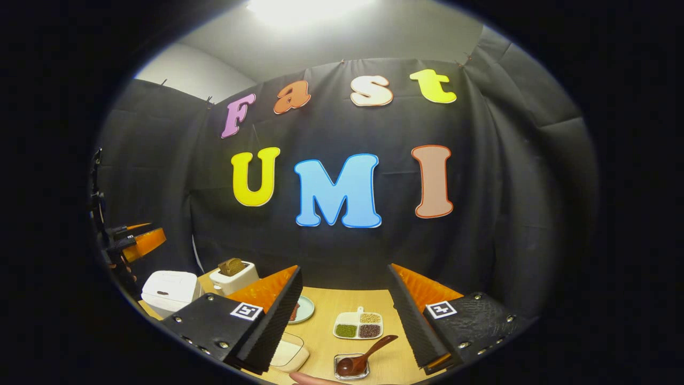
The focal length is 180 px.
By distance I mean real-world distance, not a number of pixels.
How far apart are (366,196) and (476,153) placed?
51.5 cm

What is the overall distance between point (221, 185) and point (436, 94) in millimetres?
1240

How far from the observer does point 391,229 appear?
62.1cm

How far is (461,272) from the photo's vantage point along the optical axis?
0.539 m

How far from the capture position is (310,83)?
72.7cm

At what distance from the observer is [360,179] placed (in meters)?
0.643

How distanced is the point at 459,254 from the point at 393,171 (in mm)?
486

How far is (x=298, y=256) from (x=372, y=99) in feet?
2.876

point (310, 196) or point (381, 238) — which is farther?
point (310, 196)

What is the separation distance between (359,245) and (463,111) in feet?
2.694

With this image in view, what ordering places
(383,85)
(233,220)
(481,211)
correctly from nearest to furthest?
(481,211) → (383,85) → (233,220)

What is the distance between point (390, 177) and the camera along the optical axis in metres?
0.617

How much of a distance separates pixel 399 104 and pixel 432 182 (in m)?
0.408

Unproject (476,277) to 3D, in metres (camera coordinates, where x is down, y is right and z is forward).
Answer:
(0.390, 0.565, 0.482)

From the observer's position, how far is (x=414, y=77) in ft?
1.994

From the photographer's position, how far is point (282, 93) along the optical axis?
2.461 ft

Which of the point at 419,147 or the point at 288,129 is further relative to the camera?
the point at 288,129

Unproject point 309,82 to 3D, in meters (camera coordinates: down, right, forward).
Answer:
(-0.704, -0.182, 0.728)

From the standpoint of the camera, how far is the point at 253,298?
83mm

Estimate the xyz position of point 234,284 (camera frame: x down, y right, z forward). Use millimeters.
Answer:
(380, -414, 473)

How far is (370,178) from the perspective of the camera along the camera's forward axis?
634 millimetres

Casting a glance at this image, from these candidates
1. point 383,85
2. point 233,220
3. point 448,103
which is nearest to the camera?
point 448,103

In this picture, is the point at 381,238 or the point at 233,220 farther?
the point at 233,220
